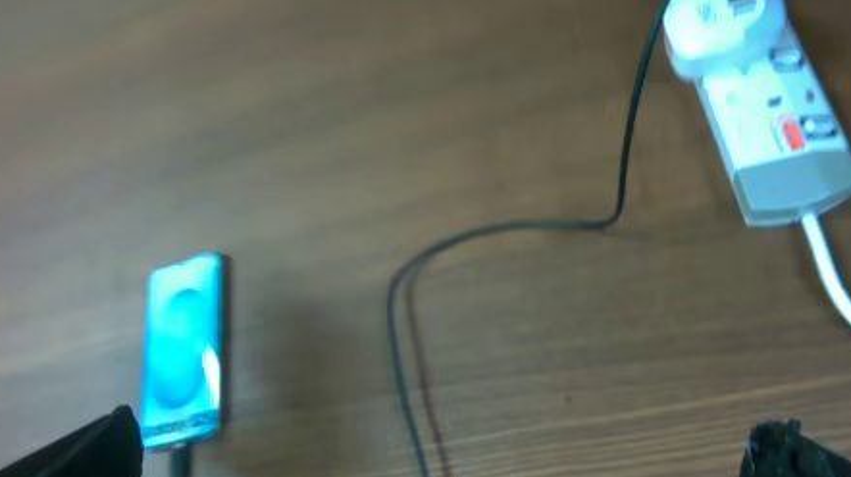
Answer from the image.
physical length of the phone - 143 millimetres
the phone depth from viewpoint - 489 millimetres
